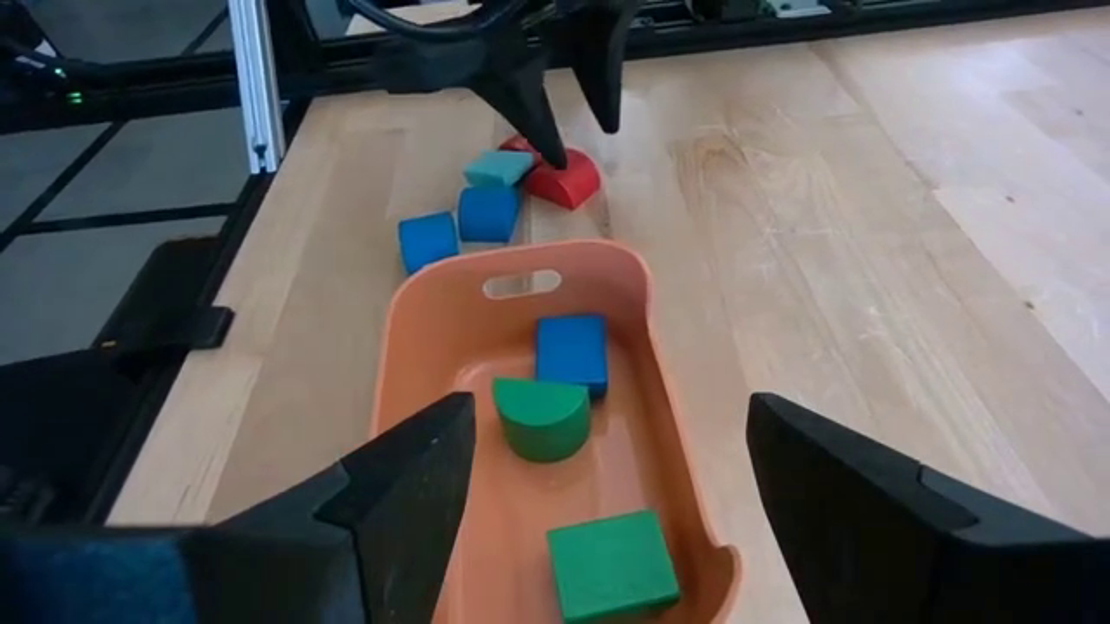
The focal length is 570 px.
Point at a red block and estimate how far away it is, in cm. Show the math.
Pixel: (568, 188)
Edges: (547, 198), (587, 157)
Span in pixels = √((587 − 547)² + (198 − 157)²) = 57 px
Actual span ≈ 3.5 cm
Depth = focal length × actual span / span in pixels = 570 × 3.5 / 57 = 35.0 cm
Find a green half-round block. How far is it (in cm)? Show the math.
Pixel: (541, 406)
Edges: (502, 420), (588, 420)
Span in pixels = 588 − 502 = 86 px
Actual span ≈ 3.4 cm
Depth = focal length × actual span / span in pixels = 570 × 3.4 / 86 = 22.5 cm
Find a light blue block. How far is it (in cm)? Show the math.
Pixel: (498, 167)
Edges: (465, 169), (529, 169)
Span in pixels = 529 − 465 = 64 px
Actual span ≈ 4.1 cm
Depth = focal length × actual span / span in pixels = 570 × 4.1 / 64 = 36.5 cm
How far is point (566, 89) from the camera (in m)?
0.446
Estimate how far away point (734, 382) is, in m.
0.250
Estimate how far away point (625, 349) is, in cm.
25.3
